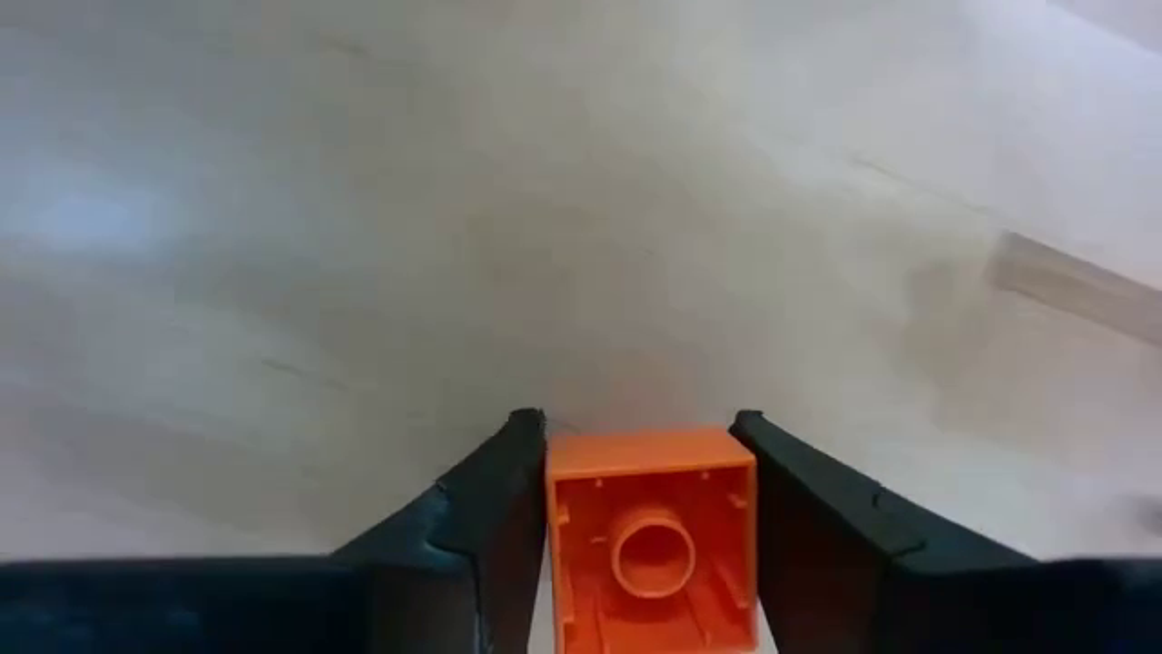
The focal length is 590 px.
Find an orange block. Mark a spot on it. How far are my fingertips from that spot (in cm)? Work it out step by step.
Where the fingertips would meet: at (640, 435), depth ≈ 11.0 cm
Orange block: at (650, 491), depth ≈ 8.8 cm
Ahead = object depth − fingertip depth = 8.8 − 11.0 = -2.2 cm
Right of the fingertips ≈ 0.0 cm
Down from the fingertips ≈ 0.5 cm
Total distance = √(ahead² + right² + down²) = √((-2.2)² + 0.0² + 0.5²) = 2.3 cm
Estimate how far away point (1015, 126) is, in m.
0.119
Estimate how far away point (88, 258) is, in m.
0.101
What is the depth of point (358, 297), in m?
0.108
